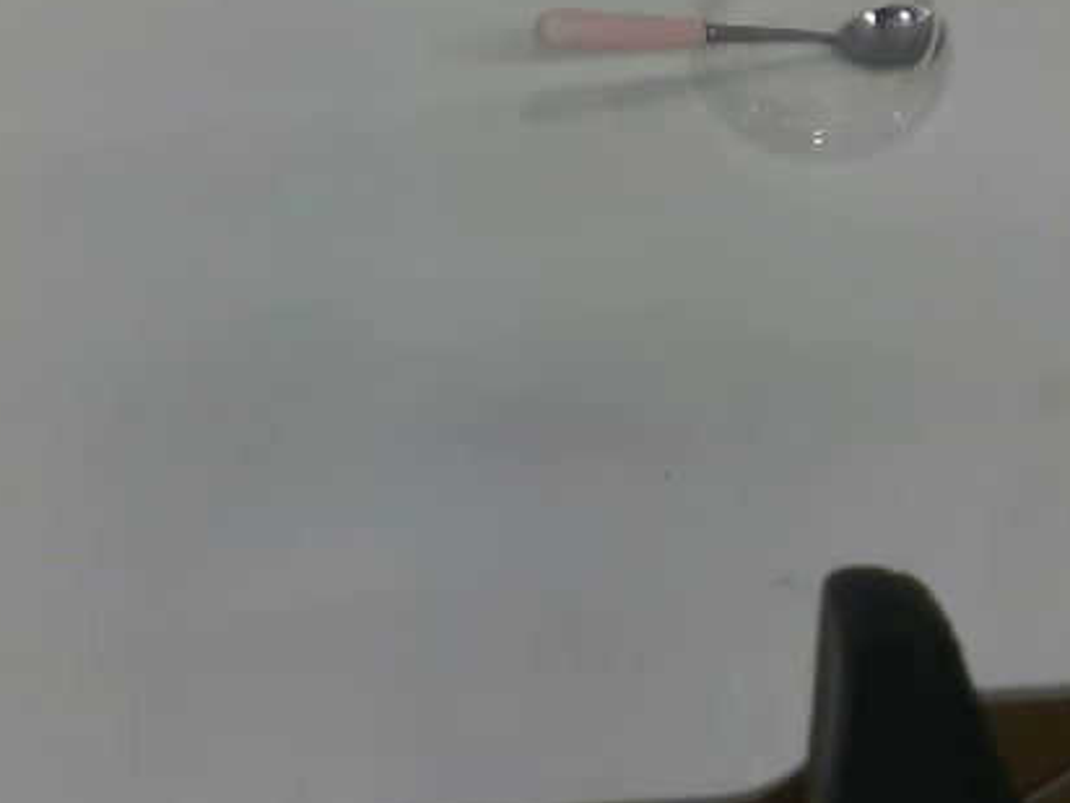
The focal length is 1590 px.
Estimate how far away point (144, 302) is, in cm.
52.2
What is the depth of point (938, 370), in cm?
50.9
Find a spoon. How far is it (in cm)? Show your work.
Position in the image: (889, 37)
Edges: (536, 37), (933, 37)
Size in pixels = 933 − 536 = 397 px
Real size ≈ 13.9 cm
Distance = focal length × real size ÷ size in pixels = 1590 × 13.9 ÷ 397 = 55.7 cm
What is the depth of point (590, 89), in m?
0.558
